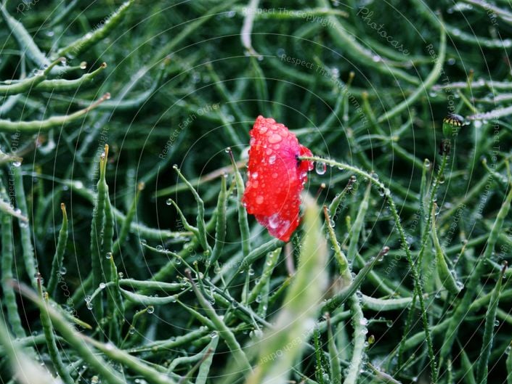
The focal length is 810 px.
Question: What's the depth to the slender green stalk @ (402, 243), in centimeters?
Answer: Estimated at 40 centimeters.

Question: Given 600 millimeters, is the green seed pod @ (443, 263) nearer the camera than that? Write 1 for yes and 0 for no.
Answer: 1

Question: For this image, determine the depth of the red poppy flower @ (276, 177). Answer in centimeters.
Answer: Roughly 40 centimeters from the viewpoint.

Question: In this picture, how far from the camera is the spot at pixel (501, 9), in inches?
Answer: 20 inches from the camera.

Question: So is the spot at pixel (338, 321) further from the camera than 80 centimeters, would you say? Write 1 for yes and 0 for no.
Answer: 0

